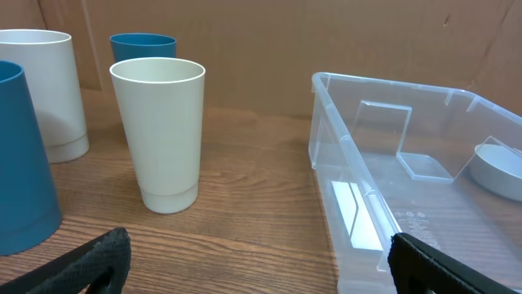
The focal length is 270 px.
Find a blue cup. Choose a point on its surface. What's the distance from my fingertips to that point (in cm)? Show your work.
Where the fingertips would meet: pixel (259, 241), depth ≈ 9.5 cm
Blue cup: pixel (136, 45), depth ≈ 34.3 cm
Ahead = object depth - fingertip depth = 34.3 - 9.5 = 24.8 cm
Right of the fingertips ≈ -16.3 cm
Down from the fingertips ≈ -16.7 cm
Total distance = √(ahead² + right² + down²) = √(24.8² + (-16.3)² + (-16.7)²) = 34.1 cm
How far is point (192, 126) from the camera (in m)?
0.27
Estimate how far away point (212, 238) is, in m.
0.30
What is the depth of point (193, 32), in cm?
54.4
